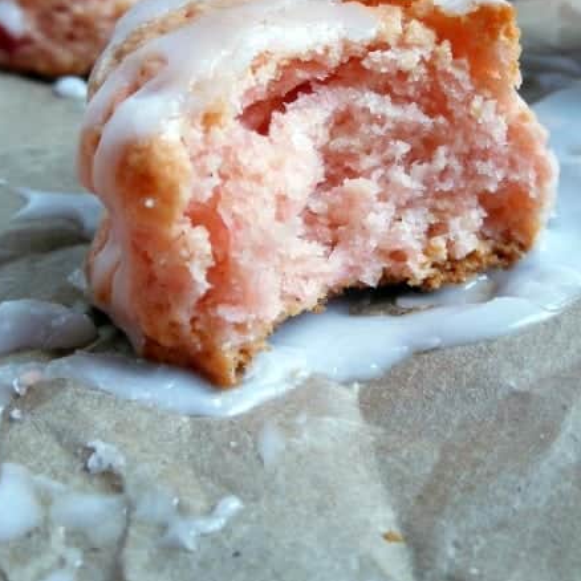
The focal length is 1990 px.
Query: What is the true 3D distance from the spot at (238, 376) to the bitten scone near (303, 154) (inches)?
Result: 1.0 inches
Query: Work out how far the bitten scone near (303, 154) is from the camera's viewpoint. [inches]
Result: 8.5 inches
Query: What's the distance to the spot at (346, 439) from the camera position (inches)?
Result: 8.0 inches
Query: Find the distance between the spot at (407, 372) and the camera. [inches]
Result: 8.3 inches
Query: How far does the camera sit from the spot at (287, 66) (inches)?
Result: 8.5 inches
